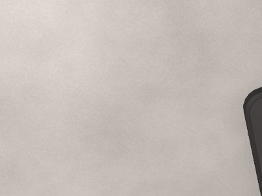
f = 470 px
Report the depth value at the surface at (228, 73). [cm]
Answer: 21.0 cm.
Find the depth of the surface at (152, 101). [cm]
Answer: 21.7 cm.
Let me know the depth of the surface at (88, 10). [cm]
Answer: 20.1 cm.
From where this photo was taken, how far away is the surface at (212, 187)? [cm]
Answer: 23.5 cm.
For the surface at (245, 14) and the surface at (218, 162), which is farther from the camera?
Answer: The surface at (218, 162).
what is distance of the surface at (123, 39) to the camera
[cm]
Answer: 20.6 cm.
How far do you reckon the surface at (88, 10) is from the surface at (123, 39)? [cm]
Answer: 1.9 cm.
